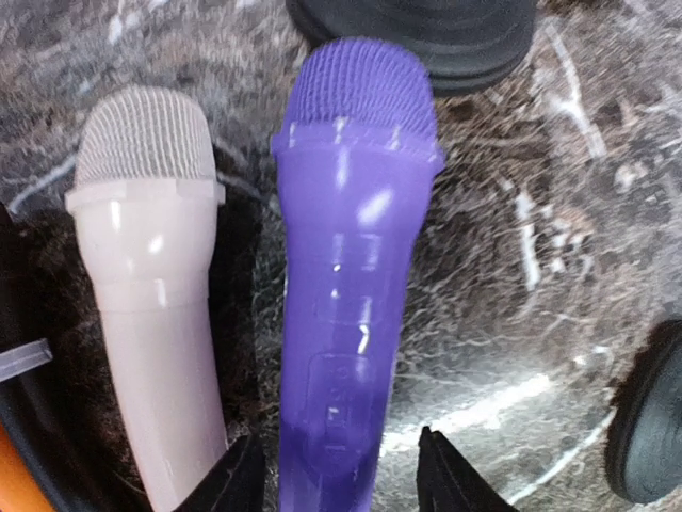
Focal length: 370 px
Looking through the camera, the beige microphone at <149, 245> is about 8.6 cm away.
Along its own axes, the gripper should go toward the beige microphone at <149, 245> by 5.0 cm to the left and 5.5 cm up.
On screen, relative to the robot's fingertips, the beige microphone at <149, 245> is higher.
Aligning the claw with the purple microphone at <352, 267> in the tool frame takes 0.2 cm to the right and 4.9 cm up.
